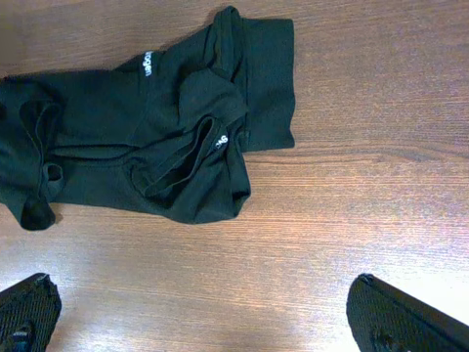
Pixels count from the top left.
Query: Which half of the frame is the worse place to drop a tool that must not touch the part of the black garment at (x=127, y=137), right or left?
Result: left
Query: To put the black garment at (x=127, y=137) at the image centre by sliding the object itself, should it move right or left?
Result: right
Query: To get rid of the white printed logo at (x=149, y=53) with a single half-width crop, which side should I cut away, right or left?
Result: left
